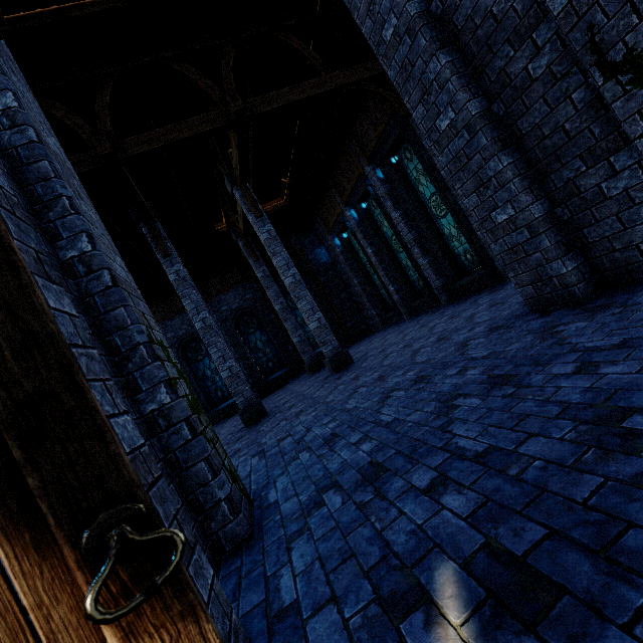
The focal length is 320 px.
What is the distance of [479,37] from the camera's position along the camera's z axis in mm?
3760

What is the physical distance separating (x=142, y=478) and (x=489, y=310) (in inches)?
258

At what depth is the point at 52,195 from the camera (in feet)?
9.23

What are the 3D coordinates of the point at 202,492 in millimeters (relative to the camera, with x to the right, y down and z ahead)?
(-989, 1423, 2670)

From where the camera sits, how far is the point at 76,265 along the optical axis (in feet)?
9.05

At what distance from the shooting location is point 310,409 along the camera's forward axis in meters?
6.70

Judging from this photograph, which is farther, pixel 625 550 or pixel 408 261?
pixel 408 261

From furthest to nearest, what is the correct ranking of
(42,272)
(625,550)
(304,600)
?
(304,600) > (42,272) > (625,550)

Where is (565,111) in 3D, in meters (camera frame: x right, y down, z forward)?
(2.57, -2.22, 3.39)

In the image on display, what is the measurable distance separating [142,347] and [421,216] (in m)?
10.1

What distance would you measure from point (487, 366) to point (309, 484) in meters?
2.30

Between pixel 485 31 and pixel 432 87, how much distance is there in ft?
2.45

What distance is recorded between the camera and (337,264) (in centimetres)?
1856

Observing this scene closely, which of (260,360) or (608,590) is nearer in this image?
(608,590)

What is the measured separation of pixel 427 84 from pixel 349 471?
489 cm

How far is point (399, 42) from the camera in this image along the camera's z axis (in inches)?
172

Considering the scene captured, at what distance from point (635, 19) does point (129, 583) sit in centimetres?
438

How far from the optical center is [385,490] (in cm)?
233

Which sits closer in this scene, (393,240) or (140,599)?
(140,599)

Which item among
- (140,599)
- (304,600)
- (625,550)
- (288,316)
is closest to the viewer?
(140,599)

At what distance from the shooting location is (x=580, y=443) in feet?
5.72

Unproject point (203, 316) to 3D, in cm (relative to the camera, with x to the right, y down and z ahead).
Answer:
(-348, -13, 948)

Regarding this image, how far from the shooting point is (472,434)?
7.91ft
